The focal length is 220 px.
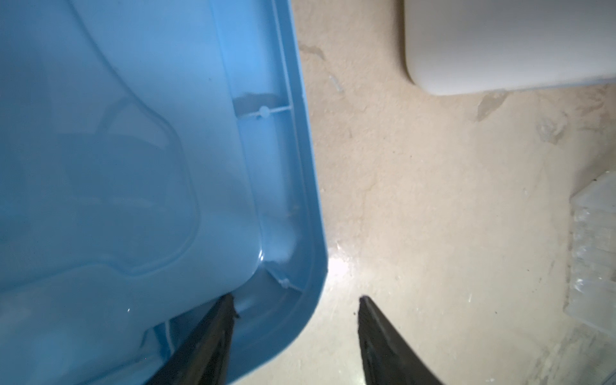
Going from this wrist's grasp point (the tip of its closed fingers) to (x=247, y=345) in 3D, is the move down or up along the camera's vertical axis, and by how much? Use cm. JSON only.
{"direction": "down", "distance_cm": 1.8}

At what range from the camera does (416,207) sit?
133mm

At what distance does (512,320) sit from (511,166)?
141 millimetres

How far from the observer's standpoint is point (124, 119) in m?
0.077

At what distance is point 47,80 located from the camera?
0.067 m

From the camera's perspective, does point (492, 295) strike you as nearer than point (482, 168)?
No

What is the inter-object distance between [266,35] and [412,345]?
0.653ft

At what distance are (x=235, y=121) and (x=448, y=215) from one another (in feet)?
0.481

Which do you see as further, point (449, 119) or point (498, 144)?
point (498, 144)

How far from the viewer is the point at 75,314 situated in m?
0.078

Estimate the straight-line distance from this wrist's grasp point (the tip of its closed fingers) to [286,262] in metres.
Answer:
0.021

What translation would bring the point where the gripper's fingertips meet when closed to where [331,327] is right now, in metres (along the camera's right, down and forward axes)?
(0.021, 0.025, 0.029)

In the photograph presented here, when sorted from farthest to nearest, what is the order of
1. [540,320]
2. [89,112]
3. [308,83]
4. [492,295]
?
1. [540,320]
2. [492,295]
3. [308,83]
4. [89,112]

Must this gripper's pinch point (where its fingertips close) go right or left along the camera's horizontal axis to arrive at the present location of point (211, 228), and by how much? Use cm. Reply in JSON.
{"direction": "left", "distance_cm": 3.5}

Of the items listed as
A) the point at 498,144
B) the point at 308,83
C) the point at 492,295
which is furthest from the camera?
the point at 492,295

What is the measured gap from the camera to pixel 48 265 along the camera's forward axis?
2.91 inches

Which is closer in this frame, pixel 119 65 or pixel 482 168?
pixel 119 65

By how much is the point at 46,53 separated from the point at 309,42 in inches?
3.54

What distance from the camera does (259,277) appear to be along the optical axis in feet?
0.337

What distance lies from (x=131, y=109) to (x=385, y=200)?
0.124m

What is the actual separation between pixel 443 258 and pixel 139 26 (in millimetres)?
200

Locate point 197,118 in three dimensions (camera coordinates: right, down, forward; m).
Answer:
(-0.039, -0.025, 0.085)

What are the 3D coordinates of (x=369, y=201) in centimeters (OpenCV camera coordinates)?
(4.0, 0.8, 11.9)

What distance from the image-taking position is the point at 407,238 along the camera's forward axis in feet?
0.441

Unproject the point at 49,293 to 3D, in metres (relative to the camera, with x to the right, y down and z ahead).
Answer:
(-0.086, 0.035, 0.075)

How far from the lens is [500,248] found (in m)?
0.174

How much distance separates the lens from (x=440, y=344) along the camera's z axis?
0.537ft
